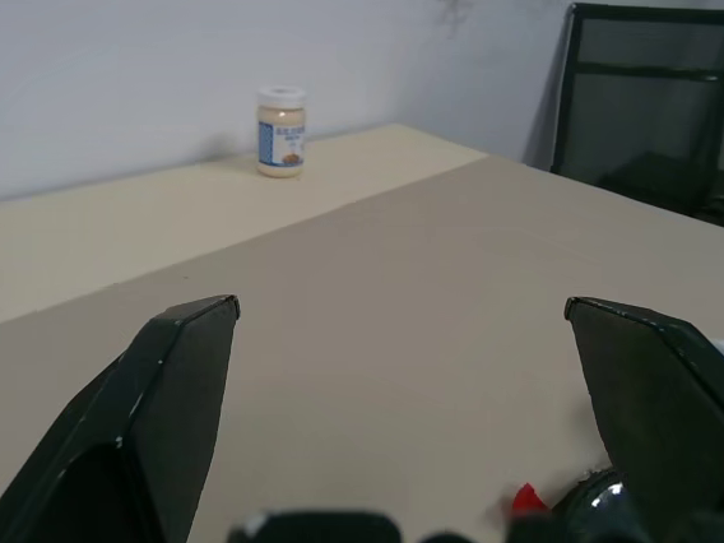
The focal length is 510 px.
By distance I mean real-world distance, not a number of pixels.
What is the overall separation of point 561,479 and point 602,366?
21.0cm

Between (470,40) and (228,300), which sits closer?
(228,300)

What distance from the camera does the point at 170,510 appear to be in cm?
6.7

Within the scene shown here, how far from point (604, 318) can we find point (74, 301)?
1.255 feet

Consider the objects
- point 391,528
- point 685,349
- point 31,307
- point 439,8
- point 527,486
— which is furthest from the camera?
point 439,8

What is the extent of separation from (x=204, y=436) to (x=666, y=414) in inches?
2.74

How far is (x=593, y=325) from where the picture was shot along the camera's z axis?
9.4 cm

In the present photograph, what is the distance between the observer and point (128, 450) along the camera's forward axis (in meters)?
0.06

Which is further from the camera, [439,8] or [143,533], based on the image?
[439,8]

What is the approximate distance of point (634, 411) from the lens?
0.08m

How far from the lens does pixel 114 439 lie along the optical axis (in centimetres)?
5.8

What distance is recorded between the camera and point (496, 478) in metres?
0.27

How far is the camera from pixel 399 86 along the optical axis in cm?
86.2

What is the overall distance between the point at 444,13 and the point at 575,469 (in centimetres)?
81.2

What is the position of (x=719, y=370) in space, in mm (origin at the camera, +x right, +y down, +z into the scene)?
(49, 13, 68)

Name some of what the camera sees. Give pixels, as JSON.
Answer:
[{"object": "black chair", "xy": [649, 103]}]

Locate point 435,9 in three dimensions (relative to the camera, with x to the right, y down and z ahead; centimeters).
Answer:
(12.4, -44.7, 84.8)

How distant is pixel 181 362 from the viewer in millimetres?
72
